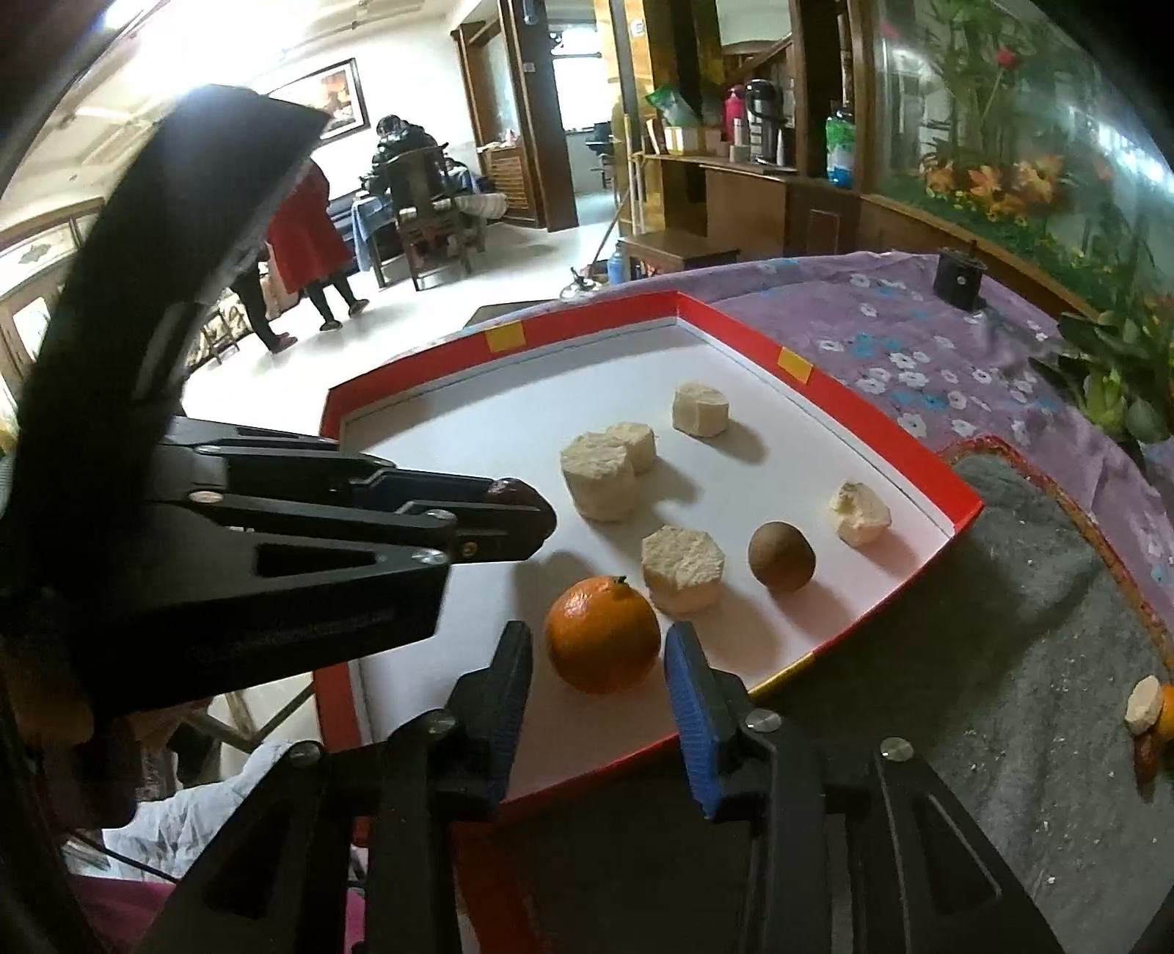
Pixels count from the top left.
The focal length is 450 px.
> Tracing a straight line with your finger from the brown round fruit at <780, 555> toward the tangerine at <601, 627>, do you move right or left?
Left.
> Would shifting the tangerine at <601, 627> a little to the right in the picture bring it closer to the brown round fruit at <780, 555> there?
Yes.
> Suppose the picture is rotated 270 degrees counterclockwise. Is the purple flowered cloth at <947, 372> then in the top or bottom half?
Bottom.
